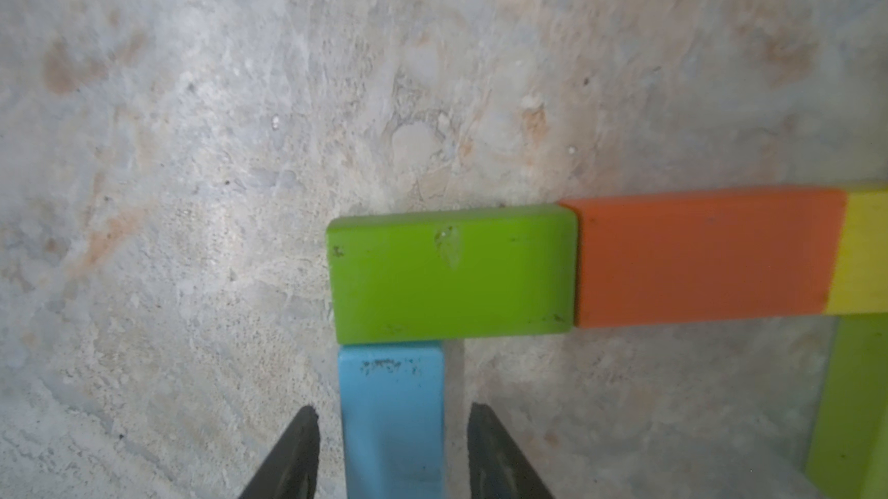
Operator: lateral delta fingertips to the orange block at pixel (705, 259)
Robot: right: 7.6 centimetres
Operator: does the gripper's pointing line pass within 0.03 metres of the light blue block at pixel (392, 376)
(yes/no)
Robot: yes
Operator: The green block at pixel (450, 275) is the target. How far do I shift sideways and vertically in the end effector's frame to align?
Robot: right: 1.4 centimetres, up: 3.8 centimetres
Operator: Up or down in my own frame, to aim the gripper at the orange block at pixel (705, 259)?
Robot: up
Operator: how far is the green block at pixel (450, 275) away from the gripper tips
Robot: roughly 4.2 centimetres
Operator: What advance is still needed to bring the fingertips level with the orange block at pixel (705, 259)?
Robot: roughly 1.0 centimetres
